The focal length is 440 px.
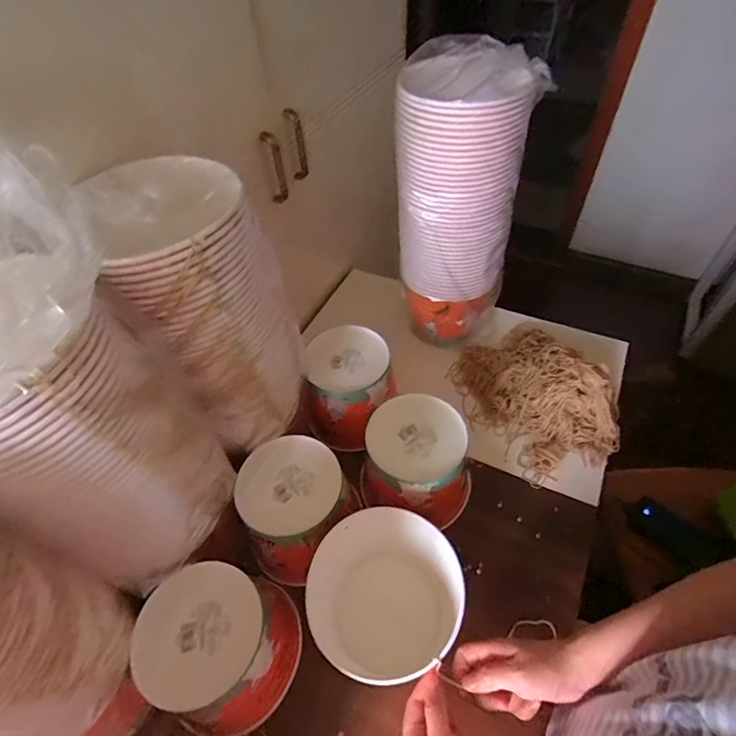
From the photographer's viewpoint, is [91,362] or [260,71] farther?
[260,71]

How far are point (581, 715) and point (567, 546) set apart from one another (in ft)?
0.79

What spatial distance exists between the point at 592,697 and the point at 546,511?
26.6 cm

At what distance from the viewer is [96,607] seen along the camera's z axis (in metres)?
0.41

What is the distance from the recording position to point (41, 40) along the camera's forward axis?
624 mm

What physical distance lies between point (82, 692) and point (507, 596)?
0.47 metres

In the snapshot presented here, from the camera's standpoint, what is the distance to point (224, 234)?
0.37 meters

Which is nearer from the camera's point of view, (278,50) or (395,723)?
(395,723)

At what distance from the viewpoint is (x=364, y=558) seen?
0.61 m

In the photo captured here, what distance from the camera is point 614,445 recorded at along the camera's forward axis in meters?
0.69

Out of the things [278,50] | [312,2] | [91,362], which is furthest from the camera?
[278,50]

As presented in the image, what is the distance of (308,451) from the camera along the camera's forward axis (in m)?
0.57

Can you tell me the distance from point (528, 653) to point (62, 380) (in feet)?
1.47

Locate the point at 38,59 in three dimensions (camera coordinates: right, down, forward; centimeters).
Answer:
(-47.5, -44.4, 64.1)

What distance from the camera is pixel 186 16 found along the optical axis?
57.2cm

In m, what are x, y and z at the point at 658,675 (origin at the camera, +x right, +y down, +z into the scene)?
(0.223, 0.235, 0.340)

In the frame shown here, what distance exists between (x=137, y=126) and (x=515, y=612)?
90.3cm

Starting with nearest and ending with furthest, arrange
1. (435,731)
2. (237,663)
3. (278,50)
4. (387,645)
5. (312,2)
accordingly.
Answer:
1. (435,731)
2. (237,663)
3. (387,645)
4. (312,2)
5. (278,50)

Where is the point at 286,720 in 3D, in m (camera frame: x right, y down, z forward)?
(-0.091, 0.397, 0.500)

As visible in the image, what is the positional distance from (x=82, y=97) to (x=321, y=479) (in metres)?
0.68

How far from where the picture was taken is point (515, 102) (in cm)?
53.6

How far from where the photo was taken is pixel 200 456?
46.5cm

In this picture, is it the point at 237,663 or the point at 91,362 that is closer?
the point at 91,362
